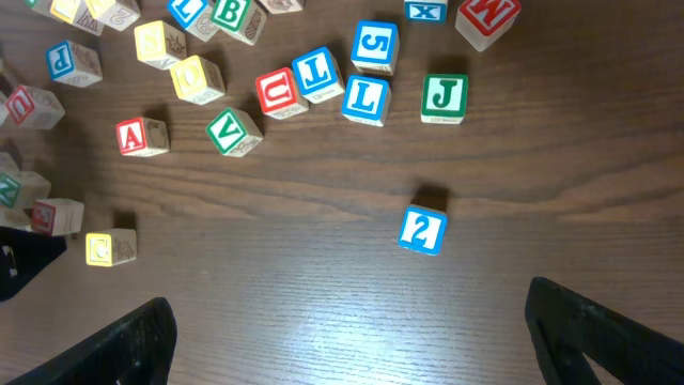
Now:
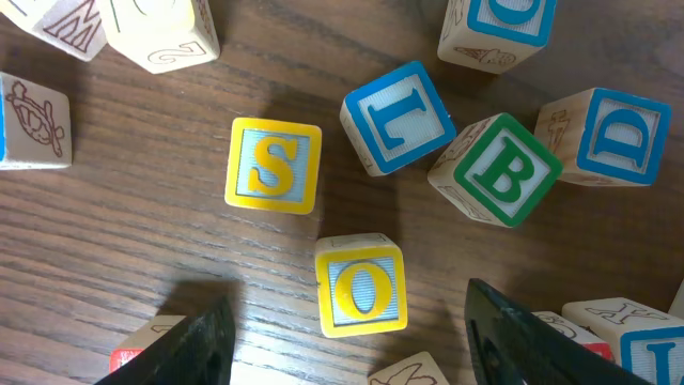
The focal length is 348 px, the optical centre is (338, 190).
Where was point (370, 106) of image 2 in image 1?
[175, 4]
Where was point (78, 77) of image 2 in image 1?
[98, 43]
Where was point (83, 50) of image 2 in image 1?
[95, 30]
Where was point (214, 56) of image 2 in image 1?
[137, 14]
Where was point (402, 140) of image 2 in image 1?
[188, 13]
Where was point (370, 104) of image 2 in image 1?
[175, 4]
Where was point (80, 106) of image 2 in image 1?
[101, 54]
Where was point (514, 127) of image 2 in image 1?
out of view
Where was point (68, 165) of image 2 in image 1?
[102, 77]
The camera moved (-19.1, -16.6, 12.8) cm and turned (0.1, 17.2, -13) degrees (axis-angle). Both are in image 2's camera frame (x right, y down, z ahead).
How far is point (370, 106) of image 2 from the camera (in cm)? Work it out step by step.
Same point in image 1: (175, 4)
Lens distortion: small
Without the rotation = (175, 4) rotated by (-0.1, -17.2, 13) degrees = (84, -83)
Disparity in x = 84 − 370 = -286 px
Pixels from centre = 84 − 338 = -254 px
Depth = (focal length × move right − pixels from centre × move ahead) ÷ disparity = (348 × (-19.1) − (-254) × 12.8) ÷ (-286) = (-6646.8 − (-3251.2)) ÷ (-286) = -3395.6 ÷ (-286) = 11.9 cm
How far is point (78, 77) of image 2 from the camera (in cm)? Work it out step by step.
Same point in image 1: (98, 43)
Lens distortion: small
Without the rotation = (98, 43) rotated by (-0.1, -17.2, 13) degrees = (-43, -80)
Disparity in y = -80 − 77 = -157 px
Pixels from centre = -80 − 190 = -270 px
Depth = (focal length × move down − pixels from centre × move ahead) ÷ disparity = (348 × (-16.6) − (-270) × 12.8) ÷ (-157) = (-5776.8 − (-3456)) ÷ (-157) = -2320.8 ÷ (-157) = 14.8 cm
